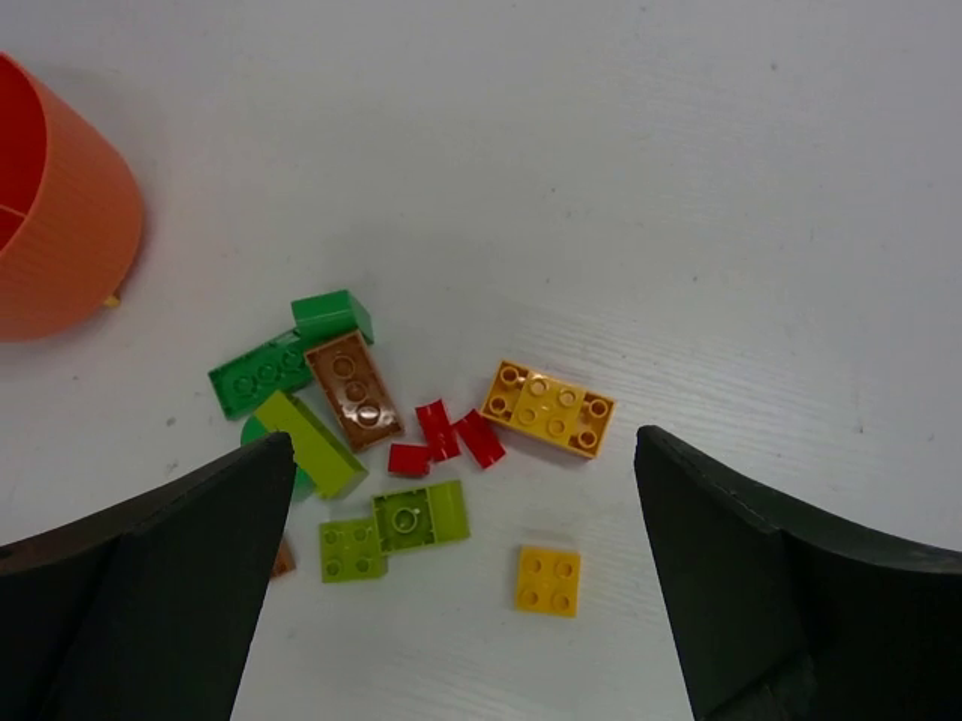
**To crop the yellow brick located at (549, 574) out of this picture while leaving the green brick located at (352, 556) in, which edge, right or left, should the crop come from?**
right

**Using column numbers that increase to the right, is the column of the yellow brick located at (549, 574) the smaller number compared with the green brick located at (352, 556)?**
no

